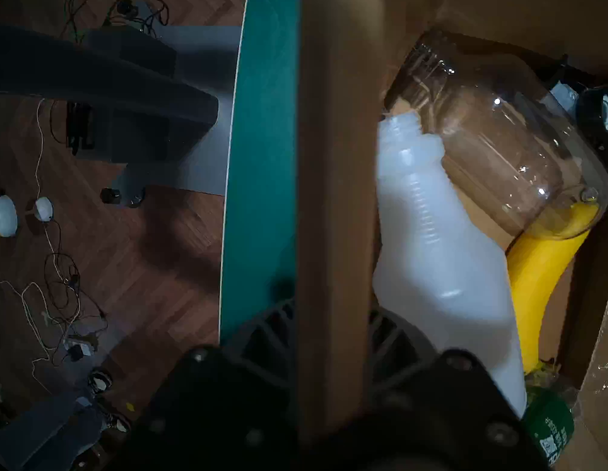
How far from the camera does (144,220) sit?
1.18 metres

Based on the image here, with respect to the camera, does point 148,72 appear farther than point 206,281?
No

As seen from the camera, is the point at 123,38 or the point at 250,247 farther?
the point at 123,38

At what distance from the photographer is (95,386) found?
1441mm

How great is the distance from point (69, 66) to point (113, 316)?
1.25 m

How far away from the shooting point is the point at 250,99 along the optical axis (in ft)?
0.73

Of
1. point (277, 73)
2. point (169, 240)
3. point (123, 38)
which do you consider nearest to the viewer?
point (277, 73)

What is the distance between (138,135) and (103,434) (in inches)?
73.21

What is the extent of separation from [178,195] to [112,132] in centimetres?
40.3

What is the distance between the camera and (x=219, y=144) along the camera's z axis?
3.106ft

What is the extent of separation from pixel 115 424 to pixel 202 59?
191.5cm

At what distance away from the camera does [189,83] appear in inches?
35.98

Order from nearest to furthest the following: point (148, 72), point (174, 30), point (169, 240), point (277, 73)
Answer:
point (277, 73)
point (148, 72)
point (174, 30)
point (169, 240)

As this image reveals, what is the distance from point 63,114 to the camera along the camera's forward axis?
3.739 feet

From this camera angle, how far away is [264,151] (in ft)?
0.76

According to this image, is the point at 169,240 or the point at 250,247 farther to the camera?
the point at 169,240

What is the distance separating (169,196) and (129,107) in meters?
0.57

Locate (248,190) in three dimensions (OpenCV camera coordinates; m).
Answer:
(-0.046, -0.037, 0.242)

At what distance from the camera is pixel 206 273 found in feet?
3.88

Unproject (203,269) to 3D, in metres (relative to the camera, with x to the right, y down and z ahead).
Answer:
(-0.401, 0.135, 1.181)

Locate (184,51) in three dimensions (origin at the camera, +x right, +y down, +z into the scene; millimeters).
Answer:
(-401, -600, 894)

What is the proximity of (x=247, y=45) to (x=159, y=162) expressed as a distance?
0.91 meters

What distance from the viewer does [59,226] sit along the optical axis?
128.3 cm
